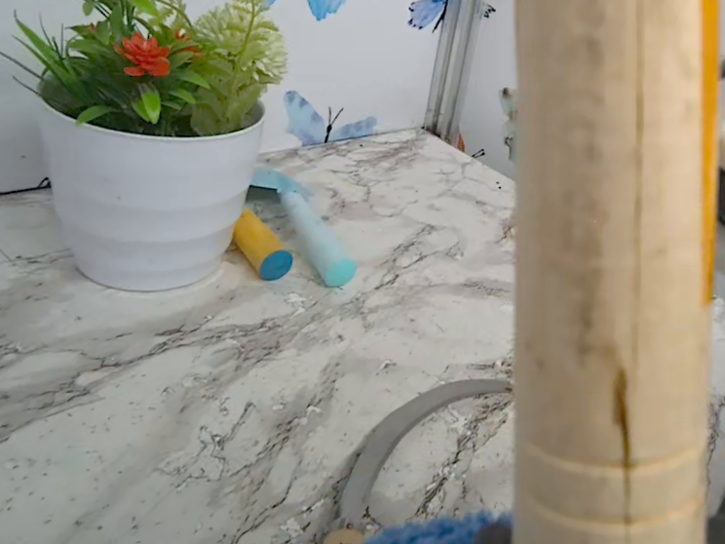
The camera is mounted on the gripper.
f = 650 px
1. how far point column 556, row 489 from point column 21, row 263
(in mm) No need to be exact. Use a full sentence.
Between point column 556, row 489 and point column 21, row 263, the distance is 521 millimetres.
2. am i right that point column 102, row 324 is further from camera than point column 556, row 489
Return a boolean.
True
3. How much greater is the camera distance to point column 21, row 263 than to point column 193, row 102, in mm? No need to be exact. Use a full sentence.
The depth of point column 21, row 263 minus the depth of point column 193, row 102 comes out to 80 millimetres.
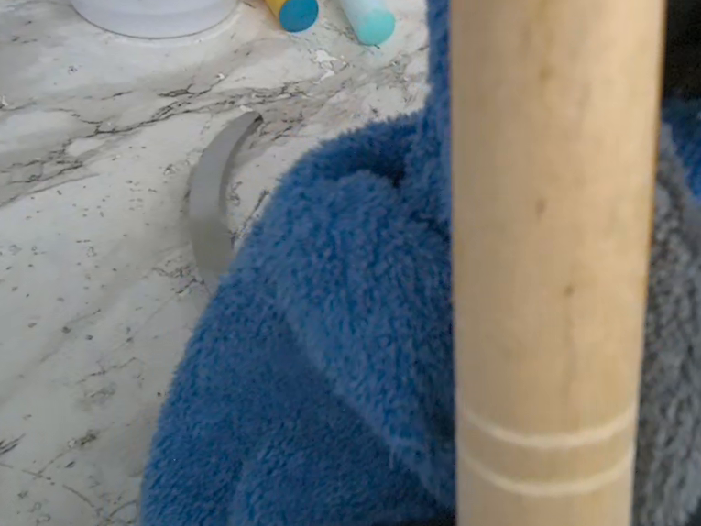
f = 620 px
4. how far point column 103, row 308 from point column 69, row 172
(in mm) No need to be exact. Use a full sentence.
Between point column 103, row 308 and point column 69, row 172, the distance is 74 millimetres.
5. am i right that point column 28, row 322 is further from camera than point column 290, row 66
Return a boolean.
False
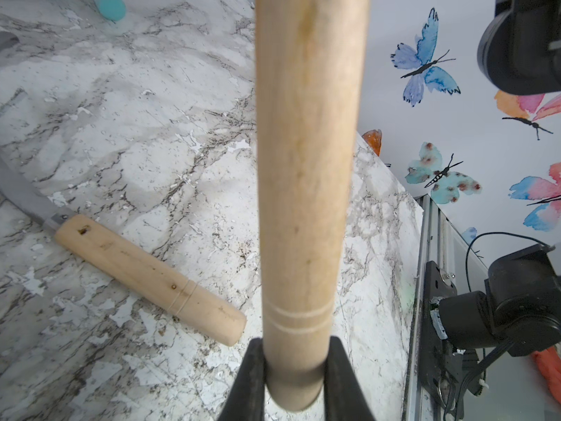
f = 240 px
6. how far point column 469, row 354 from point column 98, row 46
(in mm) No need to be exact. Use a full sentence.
Between point column 469, row 354 and point column 98, row 46, the distance is 539 millimetres.
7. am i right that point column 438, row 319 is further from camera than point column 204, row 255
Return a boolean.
True
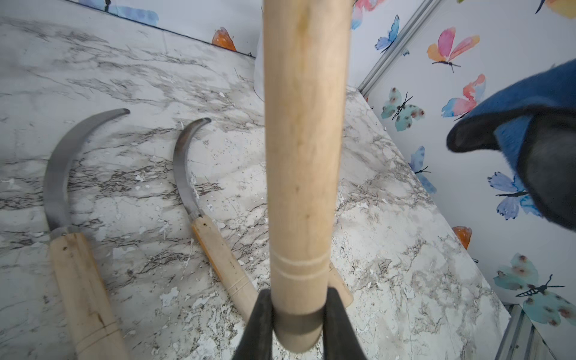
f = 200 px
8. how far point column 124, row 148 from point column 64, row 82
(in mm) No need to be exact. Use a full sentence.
Between point column 124, row 148 and point column 64, row 82, the distance is 107 millimetres.
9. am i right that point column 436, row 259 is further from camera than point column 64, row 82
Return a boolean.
True
